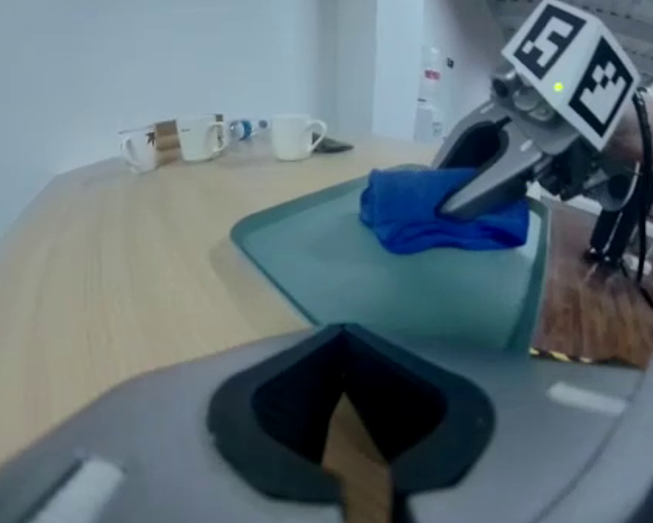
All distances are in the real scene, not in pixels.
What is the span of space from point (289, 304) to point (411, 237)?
4.46 inches

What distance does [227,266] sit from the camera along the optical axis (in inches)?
7.44

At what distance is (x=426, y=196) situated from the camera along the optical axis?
0.606 ft

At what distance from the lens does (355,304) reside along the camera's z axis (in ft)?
0.529

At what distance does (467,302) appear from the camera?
159 millimetres

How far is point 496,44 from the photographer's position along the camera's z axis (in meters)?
2.344

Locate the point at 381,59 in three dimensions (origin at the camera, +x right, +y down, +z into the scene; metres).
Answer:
(0.258, -0.903, 0.801)

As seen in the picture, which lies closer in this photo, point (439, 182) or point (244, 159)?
point (439, 182)

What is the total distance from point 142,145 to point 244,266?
413mm

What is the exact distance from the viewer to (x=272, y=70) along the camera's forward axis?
737 millimetres

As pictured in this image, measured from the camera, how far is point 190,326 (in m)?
0.143

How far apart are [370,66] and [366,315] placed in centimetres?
112.8

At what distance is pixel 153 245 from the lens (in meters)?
0.206

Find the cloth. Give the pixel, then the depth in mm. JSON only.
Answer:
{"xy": [425, 212], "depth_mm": 188}

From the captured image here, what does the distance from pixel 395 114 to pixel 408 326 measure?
4.045 feet

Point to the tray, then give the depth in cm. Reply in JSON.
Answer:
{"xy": [353, 266], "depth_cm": 19.3}

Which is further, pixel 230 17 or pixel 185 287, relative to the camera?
pixel 230 17

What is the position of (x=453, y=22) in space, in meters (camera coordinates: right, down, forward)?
(1.370, -2.420, 1.465)
